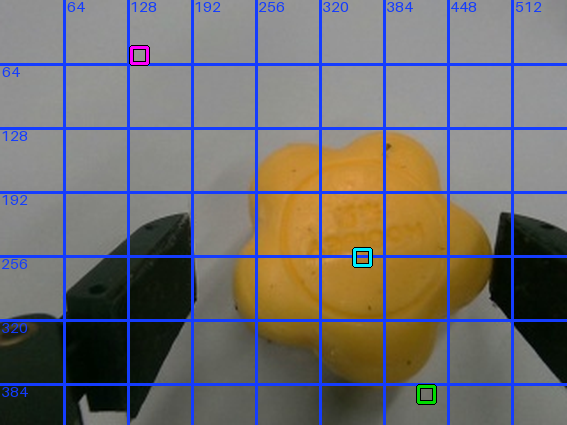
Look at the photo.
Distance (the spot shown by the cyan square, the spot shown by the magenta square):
0.121 m.
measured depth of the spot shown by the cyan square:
0.088 m.
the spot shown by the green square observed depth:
0.108 m.
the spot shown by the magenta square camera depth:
0.152 m.
